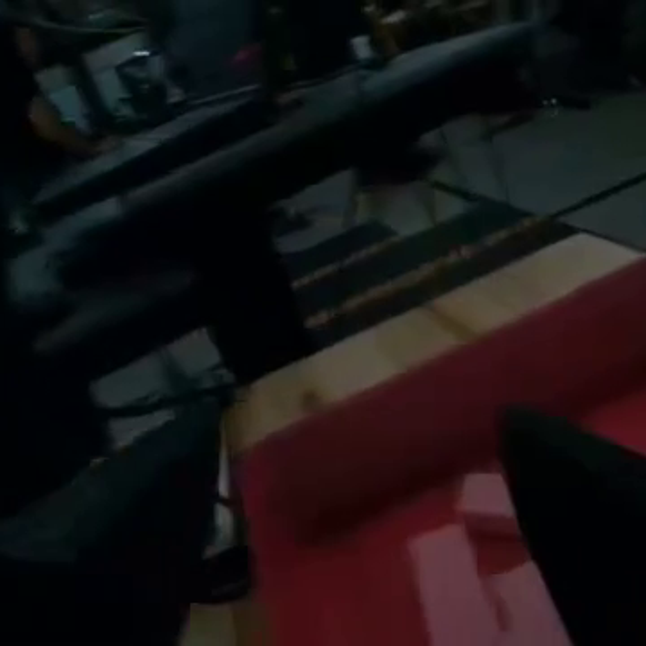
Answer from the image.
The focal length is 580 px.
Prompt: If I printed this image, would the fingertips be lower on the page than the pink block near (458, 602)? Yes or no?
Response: no

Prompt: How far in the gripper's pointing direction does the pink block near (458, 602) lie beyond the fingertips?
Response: 71 mm

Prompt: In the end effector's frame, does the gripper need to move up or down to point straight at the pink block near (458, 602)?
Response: down

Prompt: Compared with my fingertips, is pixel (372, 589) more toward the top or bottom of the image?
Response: bottom

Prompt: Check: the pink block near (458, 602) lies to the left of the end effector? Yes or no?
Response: no

